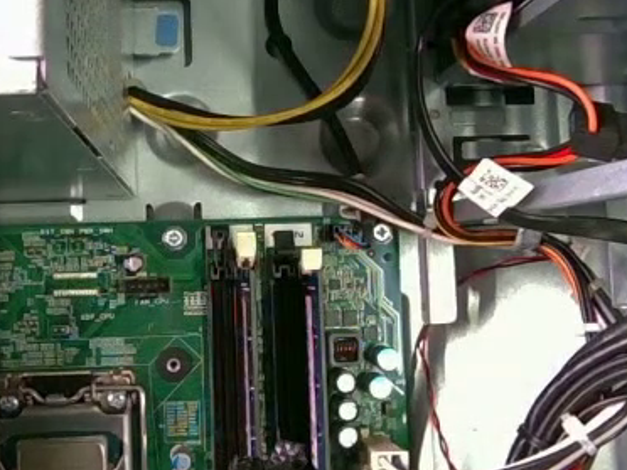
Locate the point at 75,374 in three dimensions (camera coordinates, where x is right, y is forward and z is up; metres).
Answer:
(-0.080, 0.217, -0.047)

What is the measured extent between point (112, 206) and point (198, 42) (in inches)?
2.70

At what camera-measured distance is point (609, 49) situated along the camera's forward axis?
21.8 cm

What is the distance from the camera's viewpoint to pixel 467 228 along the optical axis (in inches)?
8.99

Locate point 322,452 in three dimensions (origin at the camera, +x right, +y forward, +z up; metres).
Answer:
(0.003, 0.219, -0.070)

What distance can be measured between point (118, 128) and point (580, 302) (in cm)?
14.9

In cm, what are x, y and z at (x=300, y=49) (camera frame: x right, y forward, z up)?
(-0.5, 25.0, 6.9)

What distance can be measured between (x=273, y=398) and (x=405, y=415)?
0.047m

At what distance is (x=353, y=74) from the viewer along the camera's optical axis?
0.191m

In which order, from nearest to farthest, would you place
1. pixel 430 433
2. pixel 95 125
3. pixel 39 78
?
pixel 39 78
pixel 95 125
pixel 430 433

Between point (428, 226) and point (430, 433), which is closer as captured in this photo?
point (428, 226)

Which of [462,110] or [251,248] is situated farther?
[462,110]

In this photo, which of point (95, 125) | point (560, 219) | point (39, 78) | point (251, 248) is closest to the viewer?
point (39, 78)

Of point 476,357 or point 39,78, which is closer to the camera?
point 39,78

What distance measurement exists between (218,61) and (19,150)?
0.126 metres

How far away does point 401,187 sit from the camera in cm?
25.4

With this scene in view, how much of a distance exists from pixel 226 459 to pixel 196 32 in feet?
0.499

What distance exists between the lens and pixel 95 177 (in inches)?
6.86

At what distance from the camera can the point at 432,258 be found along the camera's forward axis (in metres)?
0.249

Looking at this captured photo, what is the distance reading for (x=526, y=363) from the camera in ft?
0.866

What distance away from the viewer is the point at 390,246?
242 mm

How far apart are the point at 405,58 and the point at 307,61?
0.121ft

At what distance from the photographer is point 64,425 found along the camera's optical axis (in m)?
0.214
